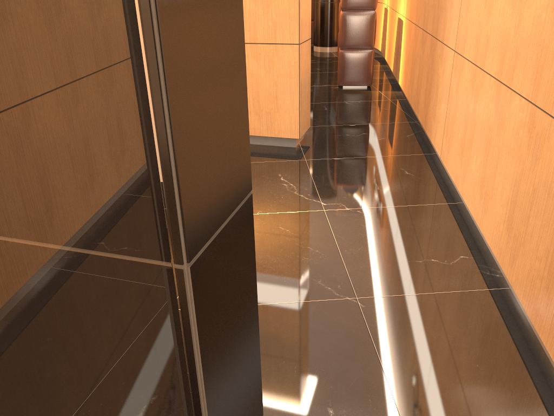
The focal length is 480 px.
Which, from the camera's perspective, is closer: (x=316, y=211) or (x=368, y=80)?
(x=316, y=211)

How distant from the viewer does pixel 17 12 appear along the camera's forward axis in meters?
0.48

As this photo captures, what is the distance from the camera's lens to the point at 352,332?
2187mm

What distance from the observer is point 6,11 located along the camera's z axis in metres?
0.47

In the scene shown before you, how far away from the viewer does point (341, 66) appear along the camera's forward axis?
21.7ft

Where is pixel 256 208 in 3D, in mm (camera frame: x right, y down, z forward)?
(-142, 2, 3364)

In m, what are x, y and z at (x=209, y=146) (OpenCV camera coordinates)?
(-0.15, -0.13, 1.03)

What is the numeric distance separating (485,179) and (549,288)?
974 mm

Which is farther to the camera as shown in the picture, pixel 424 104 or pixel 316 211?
pixel 424 104

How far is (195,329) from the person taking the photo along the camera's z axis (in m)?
1.08

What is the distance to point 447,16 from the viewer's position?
3763 millimetres

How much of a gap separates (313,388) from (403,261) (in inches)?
42.0

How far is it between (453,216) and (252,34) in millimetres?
2274

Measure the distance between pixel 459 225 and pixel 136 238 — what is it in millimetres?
2671

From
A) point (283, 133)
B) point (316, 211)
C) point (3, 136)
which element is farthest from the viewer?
point (283, 133)

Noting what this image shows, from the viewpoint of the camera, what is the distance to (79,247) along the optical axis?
61 cm

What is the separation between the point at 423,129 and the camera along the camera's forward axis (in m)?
4.90

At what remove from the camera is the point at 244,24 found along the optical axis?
4.10 metres

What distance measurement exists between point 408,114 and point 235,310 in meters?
4.66

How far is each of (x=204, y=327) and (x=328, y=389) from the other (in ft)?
3.16

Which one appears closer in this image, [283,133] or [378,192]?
[378,192]

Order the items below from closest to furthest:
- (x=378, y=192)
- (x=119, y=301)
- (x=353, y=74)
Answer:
(x=119, y=301), (x=378, y=192), (x=353, y=74)

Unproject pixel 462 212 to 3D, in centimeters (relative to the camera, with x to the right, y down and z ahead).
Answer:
(125, 3, 324)
